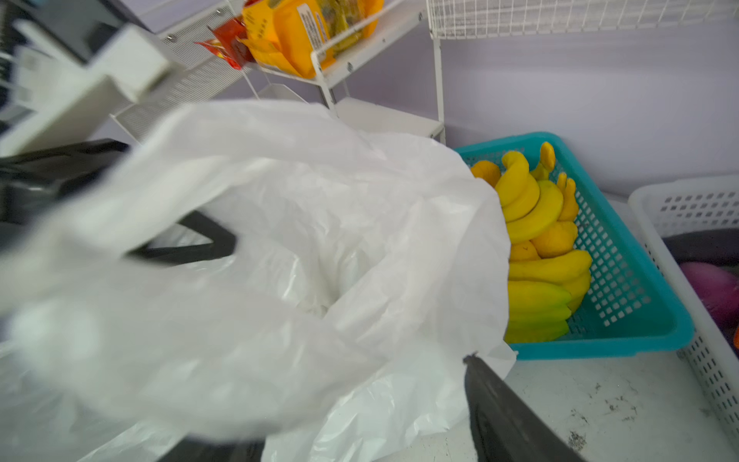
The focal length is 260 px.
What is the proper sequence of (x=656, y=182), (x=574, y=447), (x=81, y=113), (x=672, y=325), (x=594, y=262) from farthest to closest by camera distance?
(x=656, y=182) → (x=594, y=262) → (x=574, y=447) → (x=672, y=325) → (x=81, y=113)

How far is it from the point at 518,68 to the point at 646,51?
0.157 m

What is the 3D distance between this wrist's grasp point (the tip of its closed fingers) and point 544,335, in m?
0.347

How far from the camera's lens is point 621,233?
1.065ft

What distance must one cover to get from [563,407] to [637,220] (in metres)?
0.239

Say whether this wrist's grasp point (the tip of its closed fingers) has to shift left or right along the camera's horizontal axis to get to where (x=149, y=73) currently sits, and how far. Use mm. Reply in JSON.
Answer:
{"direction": "left", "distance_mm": 107}

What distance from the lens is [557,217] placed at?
353 millimetres

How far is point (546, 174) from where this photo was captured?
43.5cm

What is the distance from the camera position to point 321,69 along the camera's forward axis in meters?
0.279

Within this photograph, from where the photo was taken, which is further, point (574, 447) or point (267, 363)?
point (574, 447)

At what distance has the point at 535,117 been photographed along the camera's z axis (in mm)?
489

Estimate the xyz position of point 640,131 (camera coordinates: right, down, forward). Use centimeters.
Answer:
(43.3, -13.4, 40.6)

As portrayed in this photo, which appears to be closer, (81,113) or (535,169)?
(81,113)

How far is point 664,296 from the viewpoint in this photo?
0.899ft

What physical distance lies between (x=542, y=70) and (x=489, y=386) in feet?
1.734

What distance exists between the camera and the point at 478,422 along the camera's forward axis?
0.084 meters

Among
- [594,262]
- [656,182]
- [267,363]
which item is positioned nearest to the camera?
[267,363]

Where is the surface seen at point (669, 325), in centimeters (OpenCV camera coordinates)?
(31.1, 9.8, 26.4)

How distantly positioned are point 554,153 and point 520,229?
15.1 centimetres

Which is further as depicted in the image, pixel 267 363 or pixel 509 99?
pixel 509 99

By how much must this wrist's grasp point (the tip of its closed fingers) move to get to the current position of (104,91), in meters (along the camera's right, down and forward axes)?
(-0.132, -0.113, 0.037)

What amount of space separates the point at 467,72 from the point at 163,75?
1.753 feet

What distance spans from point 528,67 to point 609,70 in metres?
0.110

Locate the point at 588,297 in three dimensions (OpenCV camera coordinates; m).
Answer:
(0.321, 0.099, 0.371)

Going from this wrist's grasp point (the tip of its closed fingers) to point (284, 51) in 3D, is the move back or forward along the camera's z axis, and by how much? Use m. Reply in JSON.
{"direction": "forward", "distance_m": 0.189}

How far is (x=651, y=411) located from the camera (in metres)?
0.300

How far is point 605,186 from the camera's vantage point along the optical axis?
49.1cm
